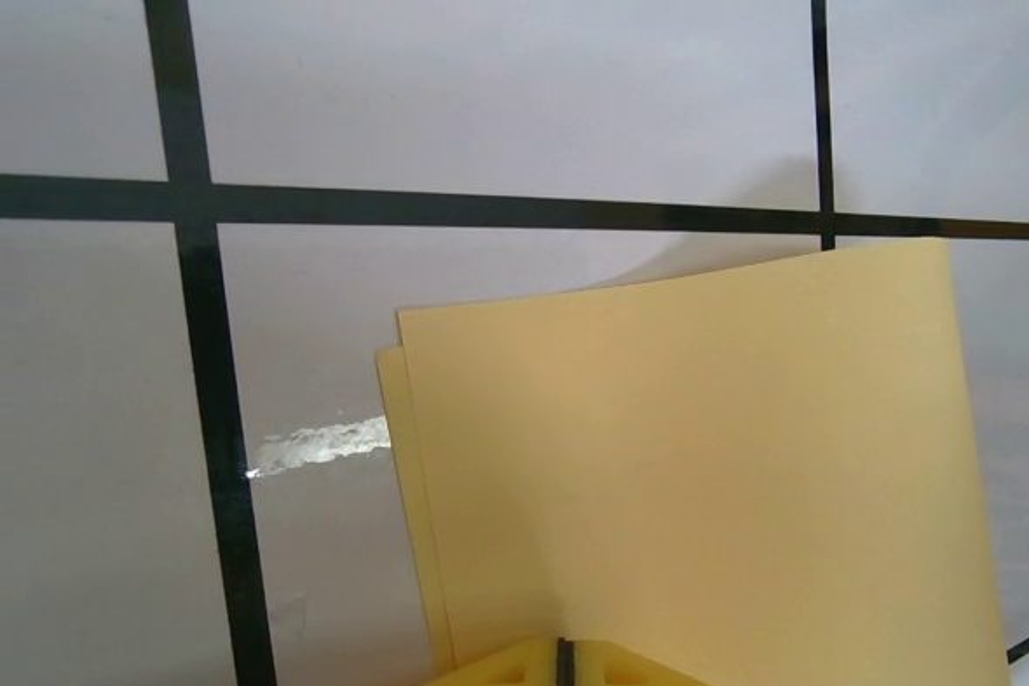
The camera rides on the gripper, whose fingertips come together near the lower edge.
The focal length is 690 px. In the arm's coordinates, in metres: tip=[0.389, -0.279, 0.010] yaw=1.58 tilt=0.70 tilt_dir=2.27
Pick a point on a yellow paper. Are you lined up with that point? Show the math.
Yellow paper: pixel (710, 472)
Going straight down, the gripper lands at: (554, 668)
Error right in the image: about 0.025 m
Error up in the image: about 0.026 m
Image right, in the arm's axes = (cos(yaw), sin(yaw)) = (cos(1.58), sin(1.58)) = (-0.009, 1.000)
Image up, in the arm's axes = (-sin(yaw), cos(yaw)) = (-1.000, -0.009)
Move = error right * image right + error up * image up = 0.025 * (-0.009, 1.000) + 0.026 * (-1.000, -0.009) = (-0.026, 0.025) m
New position = tip + move = (0.389, -0.279) + (-0.026, 0.025) = (0.363, -0.254) m
Distance to move = sqrt((-0.026)^2 + 0.025^2) = 0.036 m
Lined up (within 0.02 m)? 0.036 >= 0.02, so no
